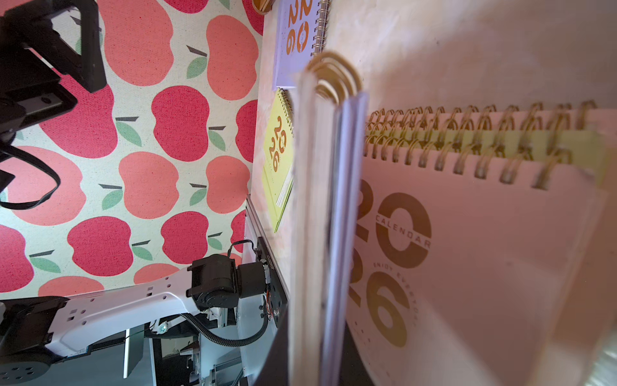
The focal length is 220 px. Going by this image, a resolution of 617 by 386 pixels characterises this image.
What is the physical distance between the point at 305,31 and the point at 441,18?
0.201m

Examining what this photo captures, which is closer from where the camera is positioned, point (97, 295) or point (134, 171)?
point (97, 295)

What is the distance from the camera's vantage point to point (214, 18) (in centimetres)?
53.1

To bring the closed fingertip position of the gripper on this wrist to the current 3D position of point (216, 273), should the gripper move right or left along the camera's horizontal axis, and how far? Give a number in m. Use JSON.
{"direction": "left", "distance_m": 0.168}

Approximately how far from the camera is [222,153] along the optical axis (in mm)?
647

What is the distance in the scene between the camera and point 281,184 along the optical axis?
14.54 inches

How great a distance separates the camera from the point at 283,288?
39.3 centimetres

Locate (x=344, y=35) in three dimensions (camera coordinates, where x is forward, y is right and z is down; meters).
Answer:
(0.227, 0.037, -0.149)

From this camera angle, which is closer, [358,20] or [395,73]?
[395,73]

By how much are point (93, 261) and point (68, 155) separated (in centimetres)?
28.4

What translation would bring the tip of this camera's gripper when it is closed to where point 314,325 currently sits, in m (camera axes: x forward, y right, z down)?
(-0.025, 0.001, -0.009)

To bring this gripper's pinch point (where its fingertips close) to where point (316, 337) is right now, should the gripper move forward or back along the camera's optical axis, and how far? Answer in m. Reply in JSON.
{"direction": "back", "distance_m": 0.026}

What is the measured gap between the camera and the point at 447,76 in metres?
0.130

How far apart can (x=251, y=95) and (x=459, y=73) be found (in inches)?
23.22

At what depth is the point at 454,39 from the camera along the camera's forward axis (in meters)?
0.127

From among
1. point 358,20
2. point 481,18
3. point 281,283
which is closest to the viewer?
point 481,18

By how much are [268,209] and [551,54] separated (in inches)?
17.74

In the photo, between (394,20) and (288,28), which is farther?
(288,28)

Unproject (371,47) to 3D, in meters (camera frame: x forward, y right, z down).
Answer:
(0.189, 0.054, -0.114)

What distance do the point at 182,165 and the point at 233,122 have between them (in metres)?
0.184

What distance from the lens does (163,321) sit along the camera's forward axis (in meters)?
0.408

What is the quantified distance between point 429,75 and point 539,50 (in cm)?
5.3

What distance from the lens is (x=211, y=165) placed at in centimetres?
64.6

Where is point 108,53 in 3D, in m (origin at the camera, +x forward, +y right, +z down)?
(0.474, -0.443, -0.273)

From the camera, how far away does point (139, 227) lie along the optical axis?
624 millimetres

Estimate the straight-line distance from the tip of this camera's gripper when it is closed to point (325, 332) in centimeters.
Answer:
2.6

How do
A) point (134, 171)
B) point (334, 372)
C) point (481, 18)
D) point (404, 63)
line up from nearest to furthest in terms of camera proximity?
point (334, 372) → point (481, 18) → point (404, 63) → point (134, 171)
